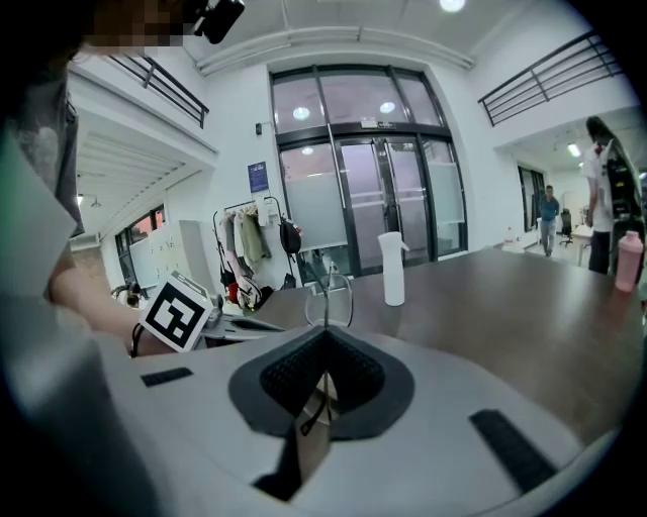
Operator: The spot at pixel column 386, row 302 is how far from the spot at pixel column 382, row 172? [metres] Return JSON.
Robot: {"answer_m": 2.58}
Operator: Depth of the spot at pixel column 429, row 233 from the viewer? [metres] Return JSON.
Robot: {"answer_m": 2.49}
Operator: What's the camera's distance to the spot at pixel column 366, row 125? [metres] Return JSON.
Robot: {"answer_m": 2.10}
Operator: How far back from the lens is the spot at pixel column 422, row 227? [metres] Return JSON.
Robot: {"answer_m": 2.48}
